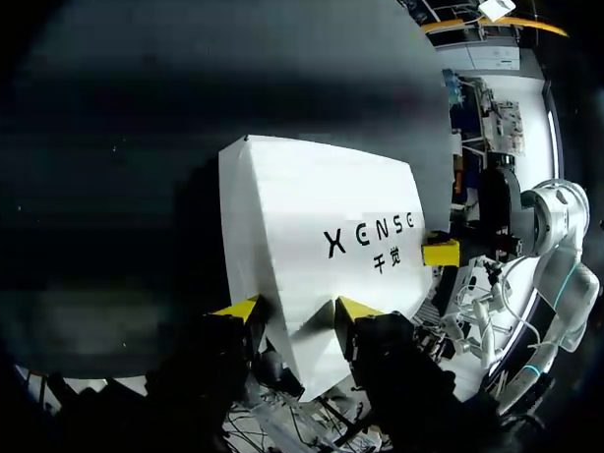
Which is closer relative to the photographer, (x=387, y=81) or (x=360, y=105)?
(x=360, y=105)

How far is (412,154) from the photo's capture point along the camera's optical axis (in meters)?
0.300

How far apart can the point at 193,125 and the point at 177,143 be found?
17mm

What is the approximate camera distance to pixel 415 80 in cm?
29.6

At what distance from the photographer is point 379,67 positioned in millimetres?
219

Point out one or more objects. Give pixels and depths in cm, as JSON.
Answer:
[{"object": "box", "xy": [318, 218], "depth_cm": 11.6}]

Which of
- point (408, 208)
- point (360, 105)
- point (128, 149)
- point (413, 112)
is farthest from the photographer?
point (413, 112)

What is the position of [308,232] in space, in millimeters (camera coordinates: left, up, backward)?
(-3, -3, -110)

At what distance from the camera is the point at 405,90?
0.269 m

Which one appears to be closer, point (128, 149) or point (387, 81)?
point (128, 149)

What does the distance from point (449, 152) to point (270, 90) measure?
0.570m

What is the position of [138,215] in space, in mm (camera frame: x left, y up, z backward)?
(105, 6, -103)

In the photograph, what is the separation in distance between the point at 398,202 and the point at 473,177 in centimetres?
447.5

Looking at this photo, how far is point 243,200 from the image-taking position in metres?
0.110

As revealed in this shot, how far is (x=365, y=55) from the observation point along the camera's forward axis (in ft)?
0.651

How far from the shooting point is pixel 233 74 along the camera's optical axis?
11.9 centimetres

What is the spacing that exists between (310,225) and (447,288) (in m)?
1.351

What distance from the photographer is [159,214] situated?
112mm
